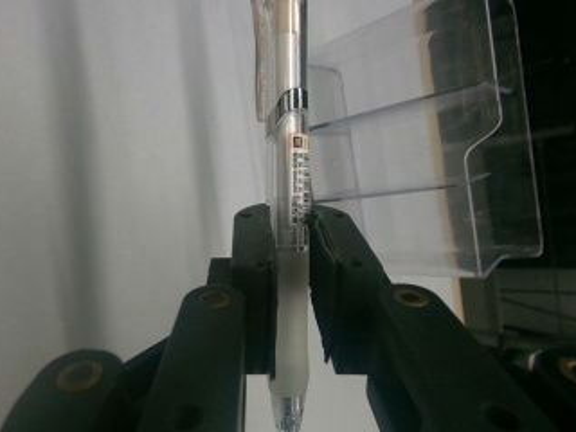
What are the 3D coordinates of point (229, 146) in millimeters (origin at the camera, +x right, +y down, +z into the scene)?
(-28, -33, 183)

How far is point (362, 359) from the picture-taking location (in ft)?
0.251

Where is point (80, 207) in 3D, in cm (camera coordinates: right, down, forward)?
(-7.1, -0.3, 12.7)

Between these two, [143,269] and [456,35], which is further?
[456,35]

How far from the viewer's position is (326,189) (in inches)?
8.65

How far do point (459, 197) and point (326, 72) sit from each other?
92 millimetres

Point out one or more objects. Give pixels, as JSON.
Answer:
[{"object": "clear pen", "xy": [287, 180]}]

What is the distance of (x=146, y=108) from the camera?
0.151 metres

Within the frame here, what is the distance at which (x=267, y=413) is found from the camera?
0.607ft

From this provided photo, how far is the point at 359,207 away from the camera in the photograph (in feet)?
0.681

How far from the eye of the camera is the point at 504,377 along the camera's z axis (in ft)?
0.177

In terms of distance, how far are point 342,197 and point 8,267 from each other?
0.155 meters

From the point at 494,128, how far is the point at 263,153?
0.334 ft

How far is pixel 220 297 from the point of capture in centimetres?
6.8

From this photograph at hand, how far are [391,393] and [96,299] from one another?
0.105 metres

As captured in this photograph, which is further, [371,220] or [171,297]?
[371,220]

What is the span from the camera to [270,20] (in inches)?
3.39
